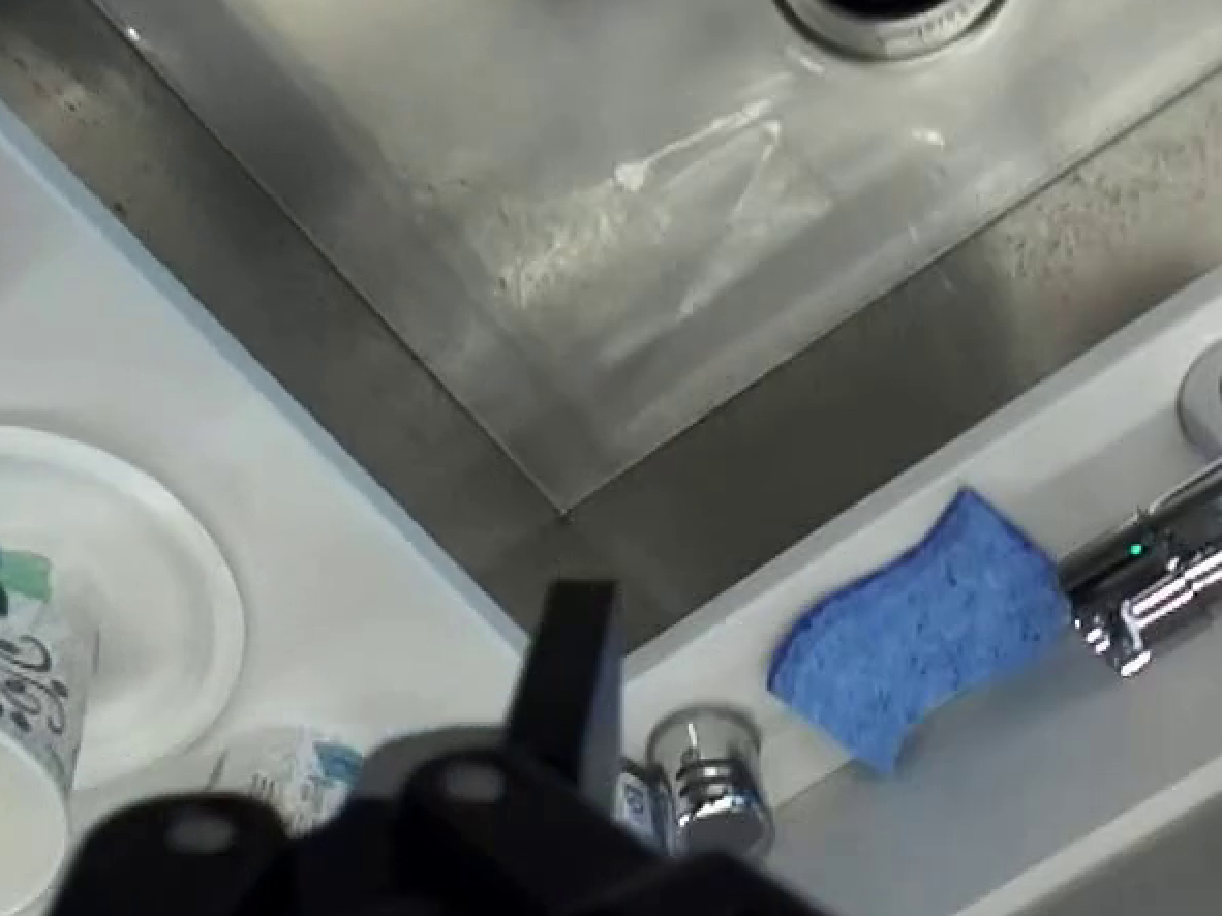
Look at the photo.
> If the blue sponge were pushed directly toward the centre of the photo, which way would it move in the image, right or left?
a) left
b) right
a
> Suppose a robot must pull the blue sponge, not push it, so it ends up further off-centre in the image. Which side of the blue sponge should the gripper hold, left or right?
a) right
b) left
a
